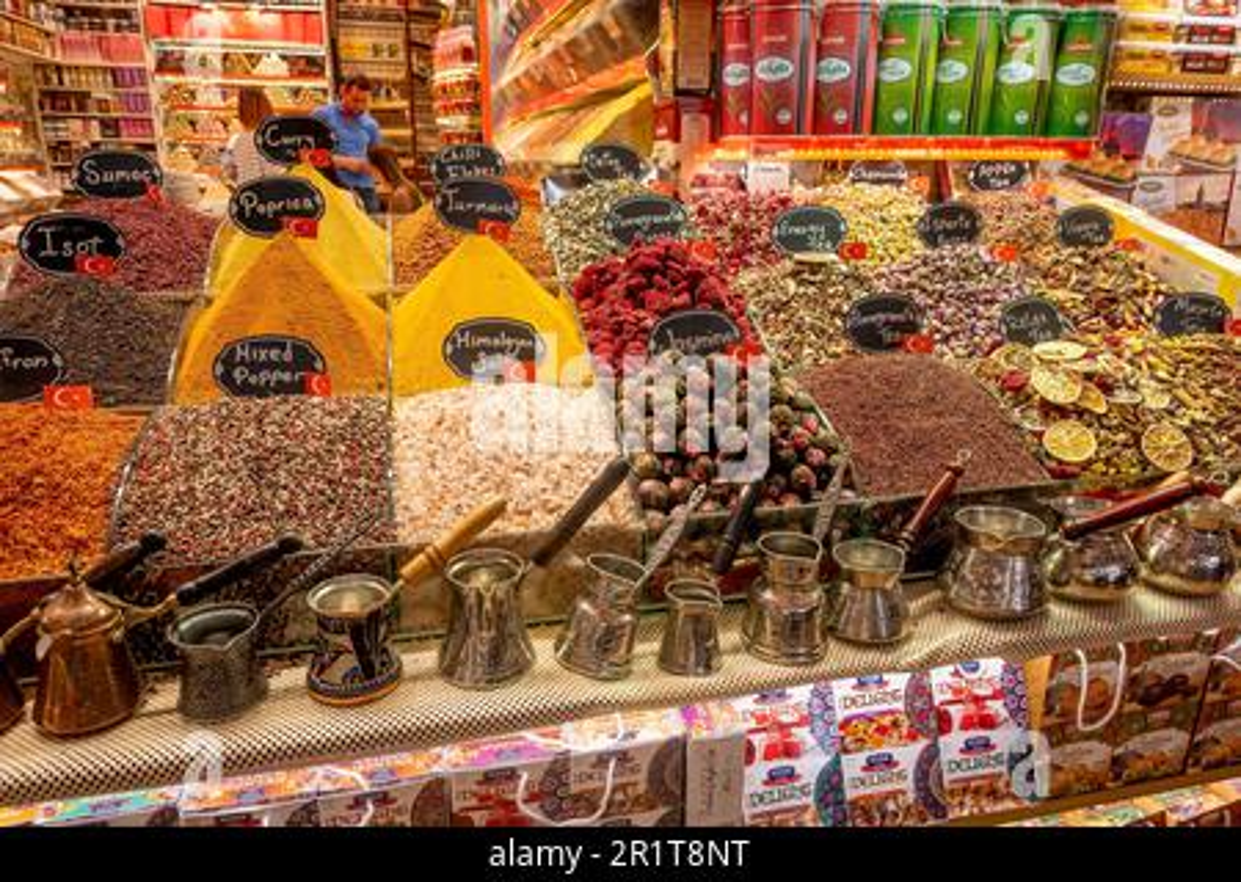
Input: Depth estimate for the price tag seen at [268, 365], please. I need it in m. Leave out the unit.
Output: 1.595
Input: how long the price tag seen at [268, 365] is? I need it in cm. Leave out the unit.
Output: 14.9
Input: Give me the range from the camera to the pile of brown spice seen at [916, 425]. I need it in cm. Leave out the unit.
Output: 160.5
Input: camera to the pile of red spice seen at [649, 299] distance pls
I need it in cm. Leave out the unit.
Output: 178.1
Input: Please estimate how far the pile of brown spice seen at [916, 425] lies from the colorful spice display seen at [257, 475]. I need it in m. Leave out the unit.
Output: 0.838
